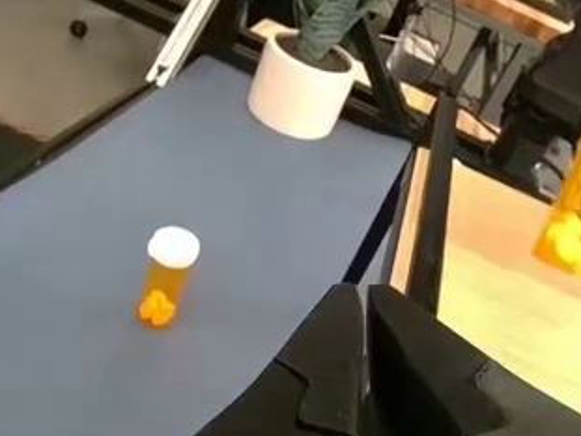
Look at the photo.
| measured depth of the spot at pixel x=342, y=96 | 23 in. |
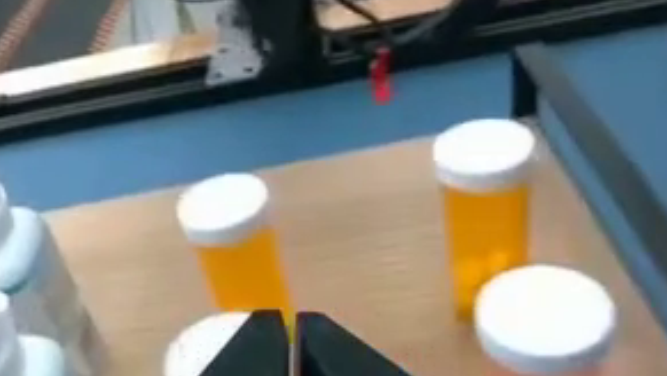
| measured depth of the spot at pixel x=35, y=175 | 26 in. |
